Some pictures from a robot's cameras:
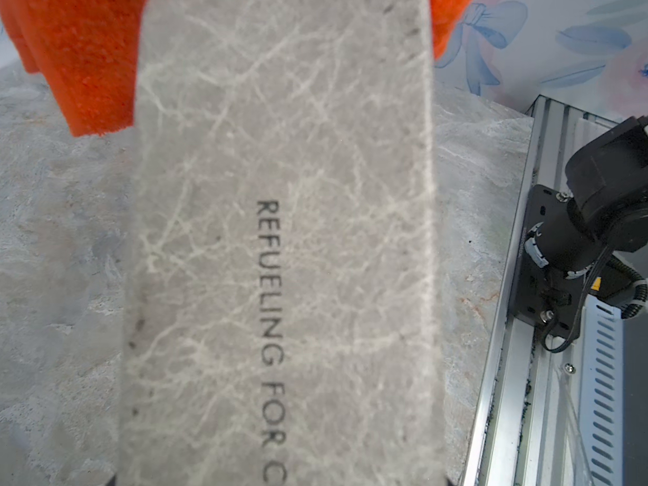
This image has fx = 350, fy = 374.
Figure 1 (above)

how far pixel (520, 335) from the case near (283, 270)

Best guess: 40.5 centimeters.

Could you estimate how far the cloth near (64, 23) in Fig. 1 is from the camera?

It's roughly 9.3 centimeters from the lens.

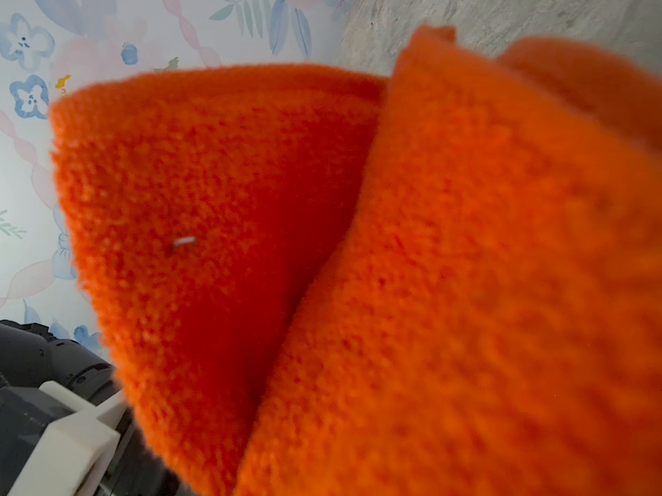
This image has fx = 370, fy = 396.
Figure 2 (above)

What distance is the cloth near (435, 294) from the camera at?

It's roughly 5.7 centimeters from the lens.

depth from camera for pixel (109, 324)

Around 5.3 centimeters.

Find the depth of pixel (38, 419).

Depth: 11.3 centimeters.

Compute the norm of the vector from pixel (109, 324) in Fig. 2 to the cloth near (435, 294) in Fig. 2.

My estimate is 5.1 centimeters.

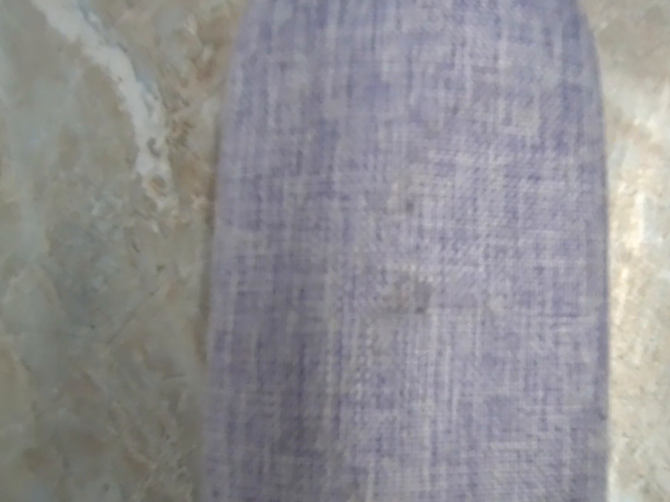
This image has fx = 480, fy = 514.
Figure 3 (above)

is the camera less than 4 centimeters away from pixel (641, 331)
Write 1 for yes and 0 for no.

0

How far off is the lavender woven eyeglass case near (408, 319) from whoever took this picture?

Close to 6.6 centimeters.

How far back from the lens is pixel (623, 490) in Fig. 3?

Roughly 8.9 centimeters from the viewpoint.

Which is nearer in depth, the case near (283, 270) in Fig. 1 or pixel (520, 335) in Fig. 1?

It's the case near (283, 270) in Fig. 1.

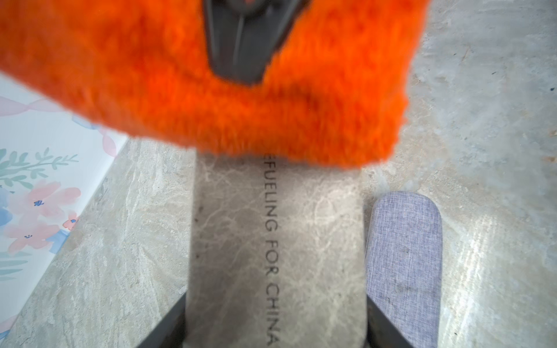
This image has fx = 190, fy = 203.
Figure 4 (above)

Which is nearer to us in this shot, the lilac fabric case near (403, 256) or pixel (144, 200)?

The lilac fabric case near (403, 256) is the nearer one.

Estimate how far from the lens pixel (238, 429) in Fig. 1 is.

The camera is 6.3 centimeters from pixel (238, 429) in Fig. 1.

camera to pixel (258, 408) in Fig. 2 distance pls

Looks like 6.5 centimeters.

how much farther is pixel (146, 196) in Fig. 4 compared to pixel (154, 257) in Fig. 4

My estimate is 5.6 centimeters.

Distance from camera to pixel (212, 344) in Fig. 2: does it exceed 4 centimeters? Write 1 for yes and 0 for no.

1

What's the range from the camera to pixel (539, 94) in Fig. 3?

Maybe 7.5 centimeters.

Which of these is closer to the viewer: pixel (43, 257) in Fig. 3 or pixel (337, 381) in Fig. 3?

Looks like pixel (337, 381) in Fig. 3.

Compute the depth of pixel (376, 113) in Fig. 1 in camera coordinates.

Around 7.5 centimeters.

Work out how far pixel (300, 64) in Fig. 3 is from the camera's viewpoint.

Looks like 7.9 centimeters.

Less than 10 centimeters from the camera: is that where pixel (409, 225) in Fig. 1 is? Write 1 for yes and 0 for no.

1

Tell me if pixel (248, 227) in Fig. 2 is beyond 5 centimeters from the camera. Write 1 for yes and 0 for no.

1

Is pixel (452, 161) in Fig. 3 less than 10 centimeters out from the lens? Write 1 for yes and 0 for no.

1

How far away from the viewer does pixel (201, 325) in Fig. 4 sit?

Close to 6.6 centimeters.

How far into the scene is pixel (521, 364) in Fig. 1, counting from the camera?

Maybe 38.4 centimeters.

